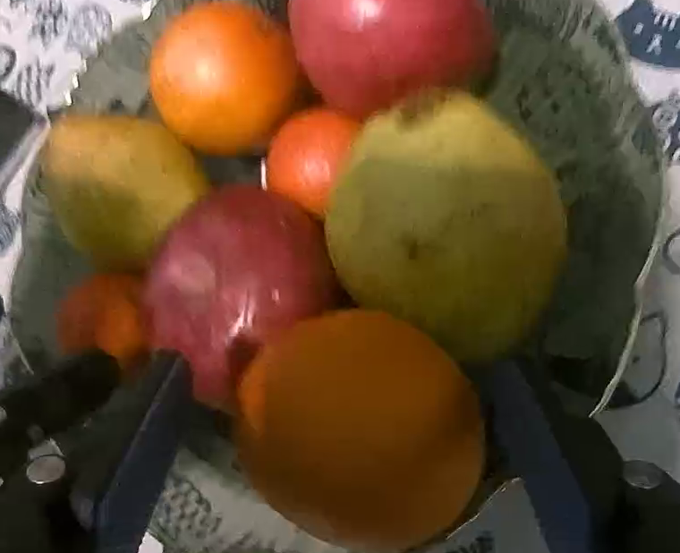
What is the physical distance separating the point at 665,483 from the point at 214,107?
0.183 m

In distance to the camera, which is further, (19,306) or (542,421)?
(19,306)

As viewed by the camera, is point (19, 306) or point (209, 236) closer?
point (209, 236)

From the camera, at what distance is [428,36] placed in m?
0.159

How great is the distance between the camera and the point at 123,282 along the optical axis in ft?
0.622

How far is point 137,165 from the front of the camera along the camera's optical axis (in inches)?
7.35

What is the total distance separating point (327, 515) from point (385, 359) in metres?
0.037

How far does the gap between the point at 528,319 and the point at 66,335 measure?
15.7 centimetres

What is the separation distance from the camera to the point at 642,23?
0.606 ft

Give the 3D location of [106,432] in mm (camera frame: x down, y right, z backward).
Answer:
(28, -40, -87)

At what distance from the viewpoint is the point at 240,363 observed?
0.155 meters

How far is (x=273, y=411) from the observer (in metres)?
0.116

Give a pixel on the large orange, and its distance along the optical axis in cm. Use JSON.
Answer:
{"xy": [361, 432], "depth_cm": 10.8}

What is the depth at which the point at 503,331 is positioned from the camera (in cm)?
14.8

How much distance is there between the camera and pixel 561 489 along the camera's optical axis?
0.079 m

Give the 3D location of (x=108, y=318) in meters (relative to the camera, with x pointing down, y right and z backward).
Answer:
(0.016, -0.080, -0.180)

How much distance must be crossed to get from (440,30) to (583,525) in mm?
145

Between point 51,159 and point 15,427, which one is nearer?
point 15,427
